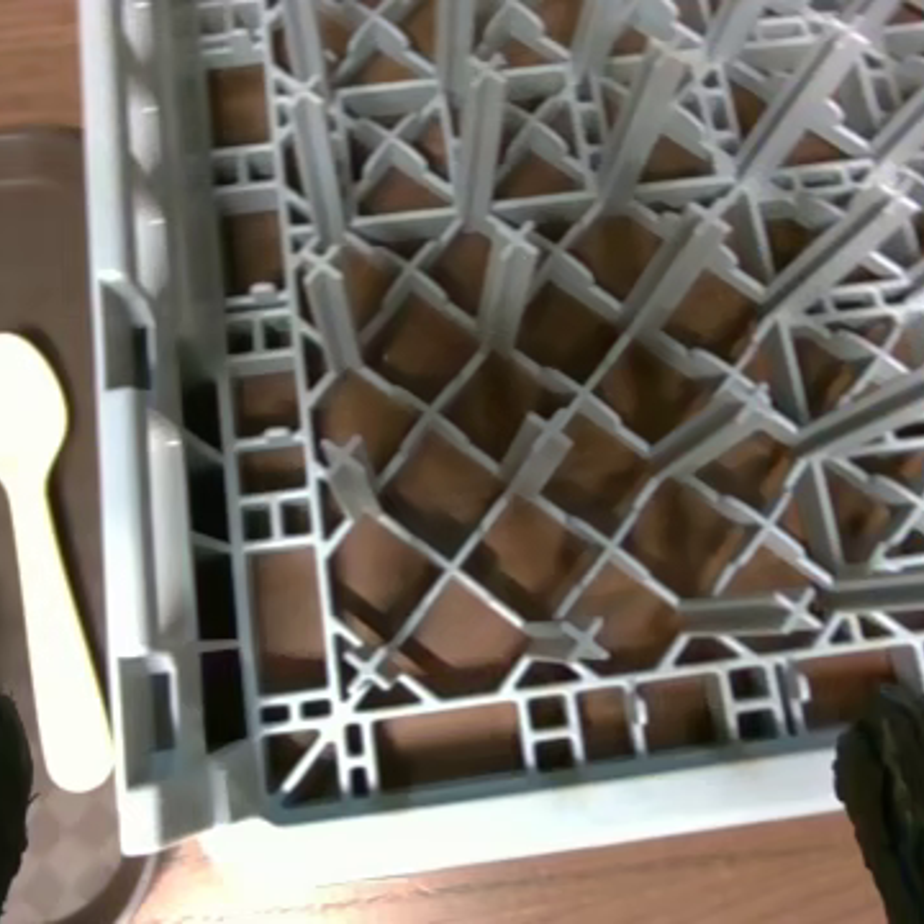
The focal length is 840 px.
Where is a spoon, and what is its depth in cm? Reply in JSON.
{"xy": [14, 393], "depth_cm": 29.7}
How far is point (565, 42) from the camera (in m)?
0.335
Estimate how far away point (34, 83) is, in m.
0.339
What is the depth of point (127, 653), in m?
0.192
